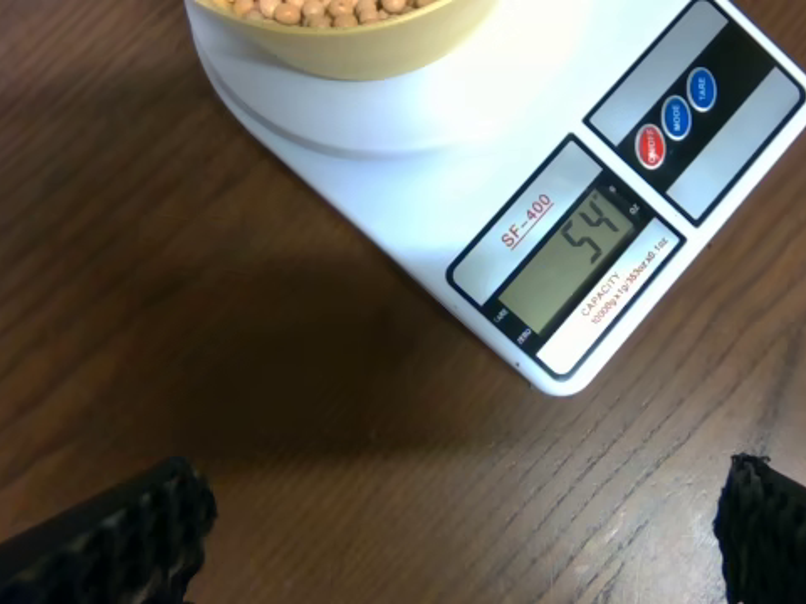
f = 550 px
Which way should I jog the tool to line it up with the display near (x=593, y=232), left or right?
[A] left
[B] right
B
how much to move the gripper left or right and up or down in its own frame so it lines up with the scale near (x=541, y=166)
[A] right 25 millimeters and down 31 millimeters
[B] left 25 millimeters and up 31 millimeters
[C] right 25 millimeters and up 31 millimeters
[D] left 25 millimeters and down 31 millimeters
C
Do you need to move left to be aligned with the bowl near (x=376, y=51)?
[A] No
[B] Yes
B
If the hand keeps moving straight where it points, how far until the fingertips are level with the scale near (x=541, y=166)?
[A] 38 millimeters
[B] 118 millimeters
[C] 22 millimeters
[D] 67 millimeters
B
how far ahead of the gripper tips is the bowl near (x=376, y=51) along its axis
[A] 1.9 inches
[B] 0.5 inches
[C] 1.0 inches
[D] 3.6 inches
D
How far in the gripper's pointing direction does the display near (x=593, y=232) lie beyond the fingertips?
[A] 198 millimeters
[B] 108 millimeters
B
